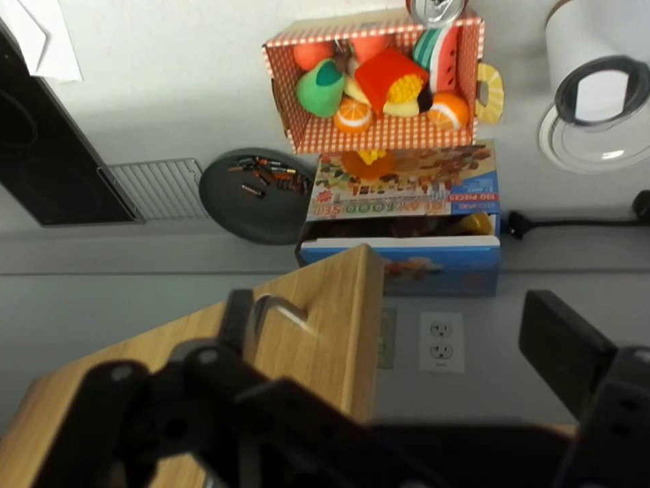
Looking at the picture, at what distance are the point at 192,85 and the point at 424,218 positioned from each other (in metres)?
0.458

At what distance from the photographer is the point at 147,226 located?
1.186 meters

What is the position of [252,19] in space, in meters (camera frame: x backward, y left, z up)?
(-0.743, 0.109, 0.338)

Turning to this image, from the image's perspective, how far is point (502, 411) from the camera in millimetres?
769

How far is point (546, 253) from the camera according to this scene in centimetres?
90.9

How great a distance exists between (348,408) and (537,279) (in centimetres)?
76.1

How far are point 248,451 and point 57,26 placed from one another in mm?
918

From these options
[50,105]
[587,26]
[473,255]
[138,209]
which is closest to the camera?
[587,26]

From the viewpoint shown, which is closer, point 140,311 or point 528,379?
point 528,379

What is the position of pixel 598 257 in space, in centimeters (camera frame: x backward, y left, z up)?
(-88.6, -46.3, -2.3)

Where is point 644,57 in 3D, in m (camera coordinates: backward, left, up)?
(-0.606, -0.369, 0.215)

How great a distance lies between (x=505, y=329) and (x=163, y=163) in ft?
2.381

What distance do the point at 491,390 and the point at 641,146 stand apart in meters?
0.430

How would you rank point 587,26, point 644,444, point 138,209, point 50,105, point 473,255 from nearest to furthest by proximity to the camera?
point 644,444 → point 587,26 → point 473,255 → point 50,105 → point 138,209

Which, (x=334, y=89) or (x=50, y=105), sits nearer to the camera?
(x=334, y=89)

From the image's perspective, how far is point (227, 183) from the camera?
991 millimetres

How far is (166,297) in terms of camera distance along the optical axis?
43.37 inches

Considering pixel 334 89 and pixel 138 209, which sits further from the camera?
pixel 138 209

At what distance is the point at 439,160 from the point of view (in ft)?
2.691

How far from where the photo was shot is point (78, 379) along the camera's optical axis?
448 millimetres

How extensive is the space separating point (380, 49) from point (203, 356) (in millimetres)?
657

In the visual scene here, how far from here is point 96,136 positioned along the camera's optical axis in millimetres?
987

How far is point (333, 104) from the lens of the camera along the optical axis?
0.720m
